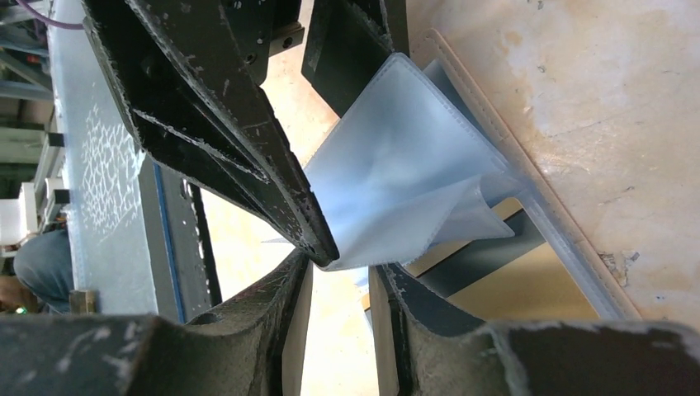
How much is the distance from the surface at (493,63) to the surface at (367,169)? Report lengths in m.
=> 0.063 m
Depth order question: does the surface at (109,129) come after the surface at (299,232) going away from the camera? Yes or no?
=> yes
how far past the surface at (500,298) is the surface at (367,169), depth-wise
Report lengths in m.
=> 0.028 m
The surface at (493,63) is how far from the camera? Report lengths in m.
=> 0.134 m
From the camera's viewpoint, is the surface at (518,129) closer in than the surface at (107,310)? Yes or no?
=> yes
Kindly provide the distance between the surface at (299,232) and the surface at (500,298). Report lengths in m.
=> 0.073 m
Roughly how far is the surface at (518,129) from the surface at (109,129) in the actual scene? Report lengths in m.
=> 0.533 m
